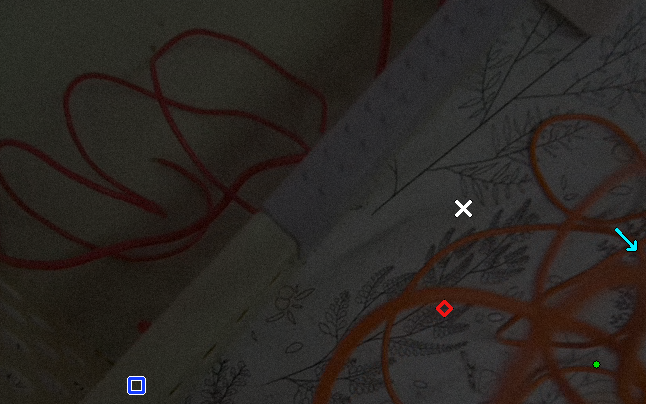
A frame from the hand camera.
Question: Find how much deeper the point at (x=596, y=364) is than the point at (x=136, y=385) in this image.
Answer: 8.6 centimetres

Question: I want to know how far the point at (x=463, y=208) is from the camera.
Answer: 19.9 centimetres

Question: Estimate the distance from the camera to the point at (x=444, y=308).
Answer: 18.5 centimetres

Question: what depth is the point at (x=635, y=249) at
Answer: 19.5 centimetres

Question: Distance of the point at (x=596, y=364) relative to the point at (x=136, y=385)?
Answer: 15.5 centimetres

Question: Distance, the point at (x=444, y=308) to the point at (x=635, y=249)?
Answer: 7.0 centimetres

